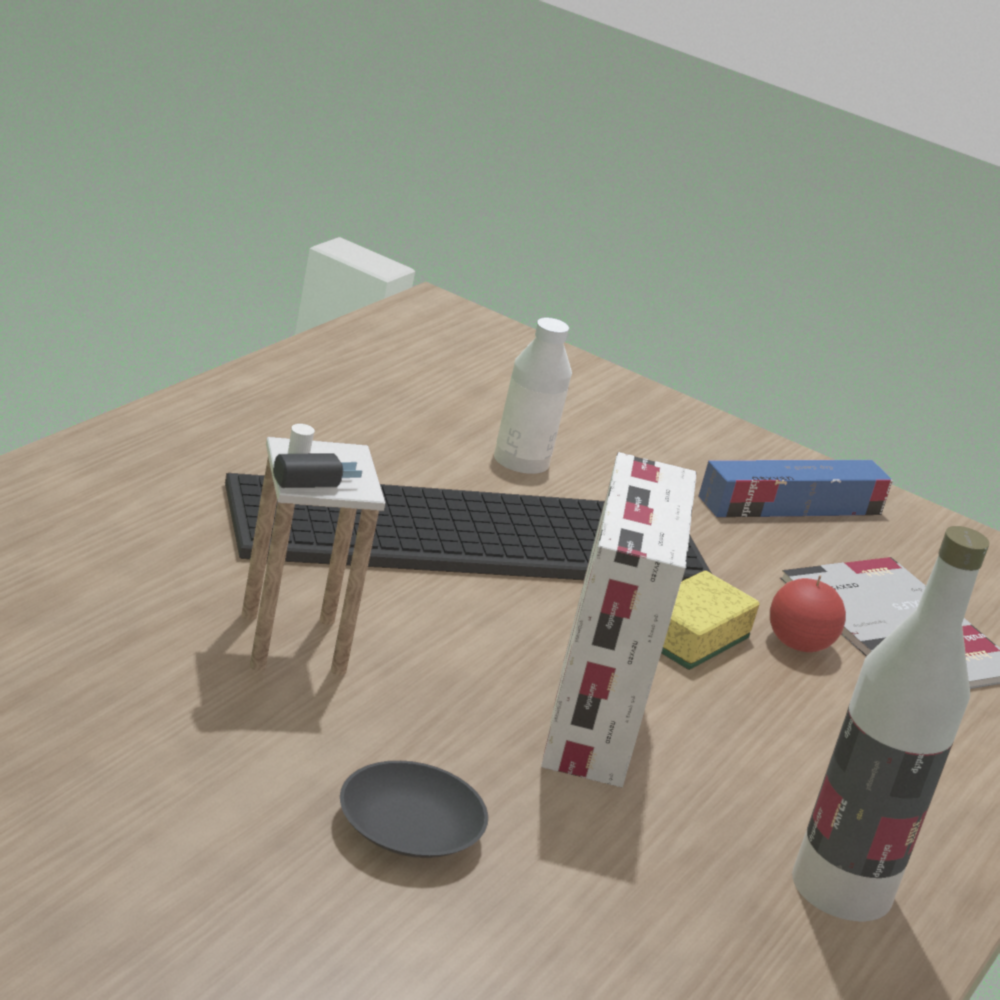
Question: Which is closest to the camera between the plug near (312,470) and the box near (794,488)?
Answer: The nearer one is the plug.

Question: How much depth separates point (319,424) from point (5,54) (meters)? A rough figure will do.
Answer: Point (5,54) is farther by 3.2 meters.

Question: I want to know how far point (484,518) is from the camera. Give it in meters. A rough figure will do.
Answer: Roughly 1.8 meters.

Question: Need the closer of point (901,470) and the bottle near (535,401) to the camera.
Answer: The bottle near (535,401) is nearer the lens.

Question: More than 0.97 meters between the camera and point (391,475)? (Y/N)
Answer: Y.

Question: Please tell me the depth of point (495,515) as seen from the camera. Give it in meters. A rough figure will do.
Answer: 1.8 meters or so.

